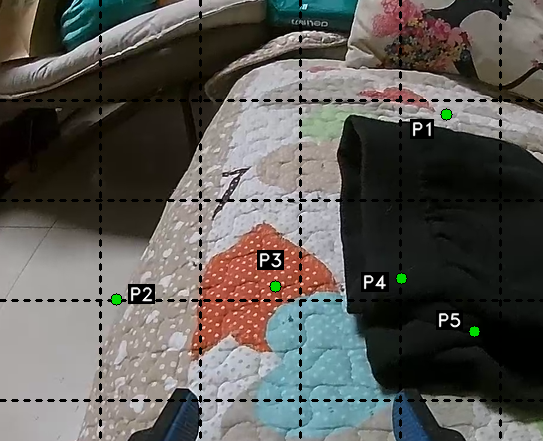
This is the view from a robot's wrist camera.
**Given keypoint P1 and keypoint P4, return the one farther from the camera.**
keypoint P1

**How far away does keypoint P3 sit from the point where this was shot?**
21.8 cm

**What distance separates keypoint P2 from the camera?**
65.5 cm

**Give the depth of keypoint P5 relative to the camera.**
14.9 cm

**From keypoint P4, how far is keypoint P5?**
4.4 cm

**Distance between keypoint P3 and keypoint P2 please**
53.9 cm

